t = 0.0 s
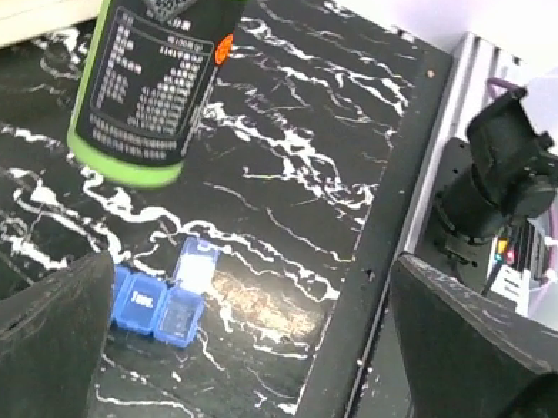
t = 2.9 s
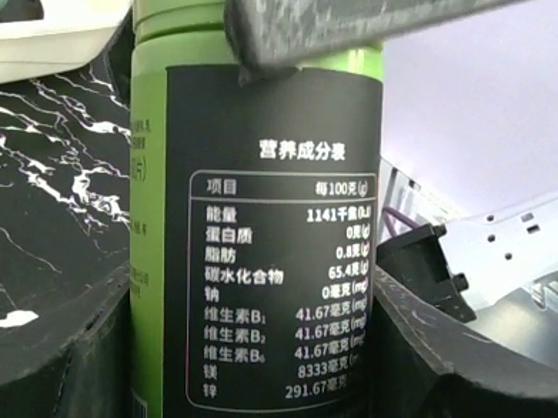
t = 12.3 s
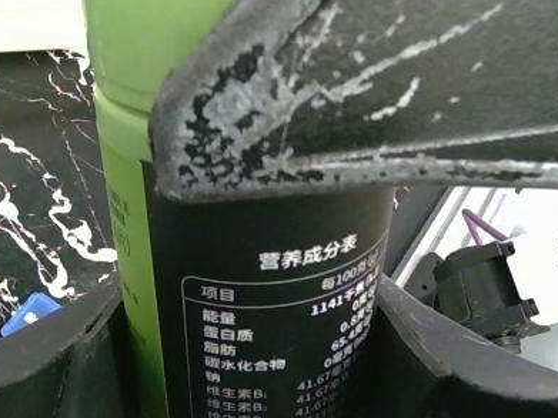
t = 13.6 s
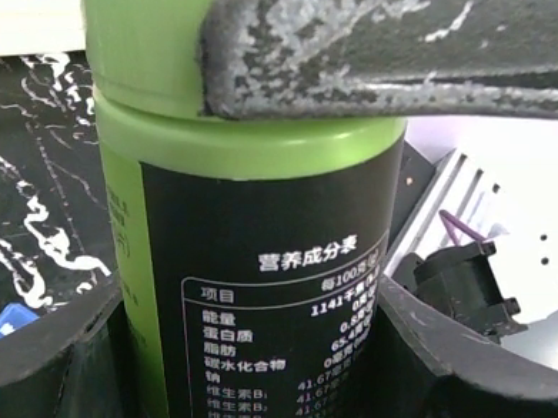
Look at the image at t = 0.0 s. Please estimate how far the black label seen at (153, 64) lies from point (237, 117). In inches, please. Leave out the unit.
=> 13.9
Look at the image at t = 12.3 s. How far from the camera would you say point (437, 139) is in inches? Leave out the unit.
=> 2.4
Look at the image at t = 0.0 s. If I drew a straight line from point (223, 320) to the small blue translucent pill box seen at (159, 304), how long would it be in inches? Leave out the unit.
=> 2.3
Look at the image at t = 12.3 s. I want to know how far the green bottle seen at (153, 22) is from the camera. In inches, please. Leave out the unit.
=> 2.6
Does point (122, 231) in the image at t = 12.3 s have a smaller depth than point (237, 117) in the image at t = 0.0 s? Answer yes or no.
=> Yes
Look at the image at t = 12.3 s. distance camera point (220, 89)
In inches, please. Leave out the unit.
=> 2.2
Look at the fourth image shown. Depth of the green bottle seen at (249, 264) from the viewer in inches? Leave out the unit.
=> 3.2
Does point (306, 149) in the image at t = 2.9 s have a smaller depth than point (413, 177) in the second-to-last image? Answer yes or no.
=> No
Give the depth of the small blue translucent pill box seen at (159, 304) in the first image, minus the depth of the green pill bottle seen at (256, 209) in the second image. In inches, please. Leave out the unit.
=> 12.3
